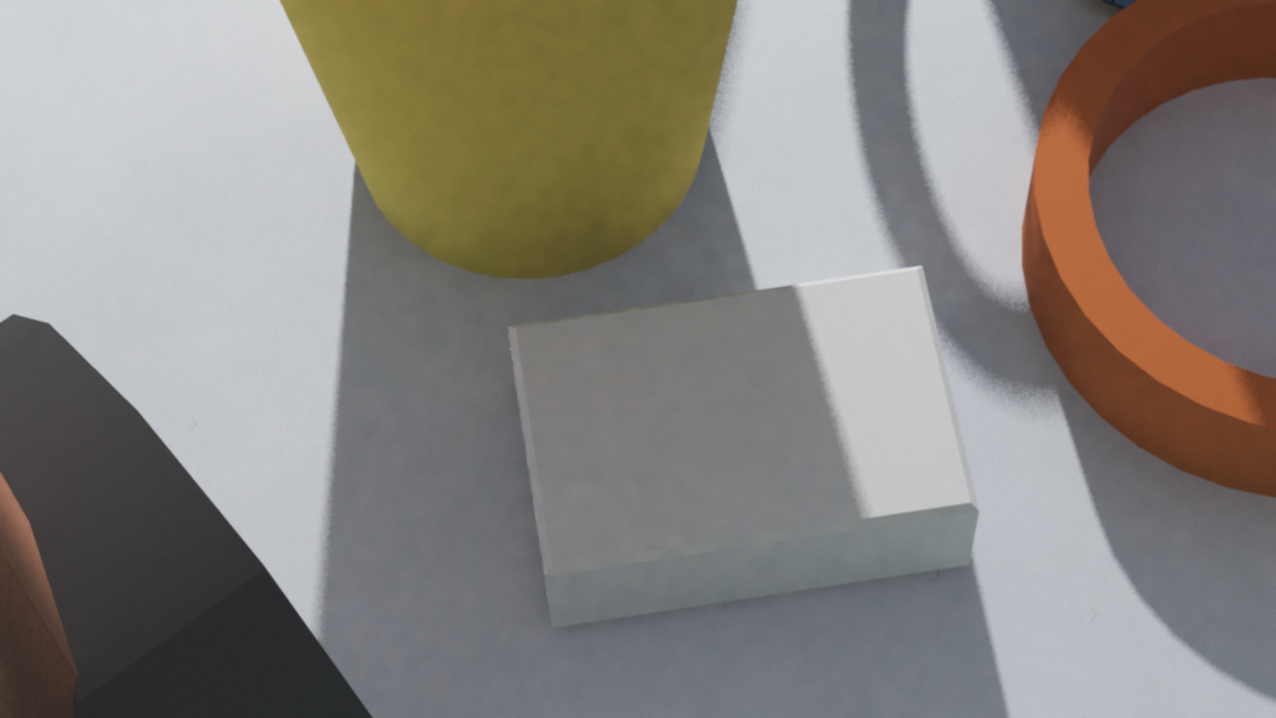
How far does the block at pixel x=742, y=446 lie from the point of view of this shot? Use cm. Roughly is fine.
46
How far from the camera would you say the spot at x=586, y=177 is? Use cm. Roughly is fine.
47
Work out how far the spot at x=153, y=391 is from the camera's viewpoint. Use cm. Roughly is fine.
49
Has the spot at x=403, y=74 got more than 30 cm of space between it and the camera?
Yes.
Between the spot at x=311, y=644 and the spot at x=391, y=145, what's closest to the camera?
spot at x=311, y=644
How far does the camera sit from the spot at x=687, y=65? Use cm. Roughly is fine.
45
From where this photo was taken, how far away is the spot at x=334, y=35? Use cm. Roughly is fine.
43
